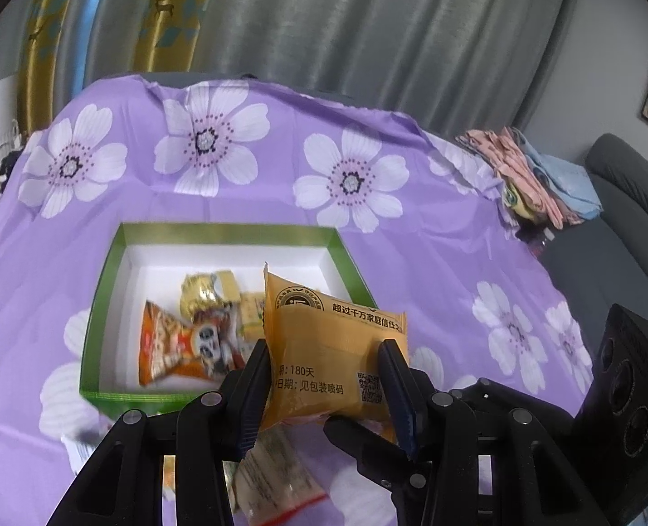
Find an orange snack packet and give the pixel.
(331,349)
Where in the image do you see the orange-red snack bag, and how far from the camera (in inches)?
(181,345), 8.3 inches
How far is the gold wrapped snack at (204,293) from where the picture was taken?
10.0 inches
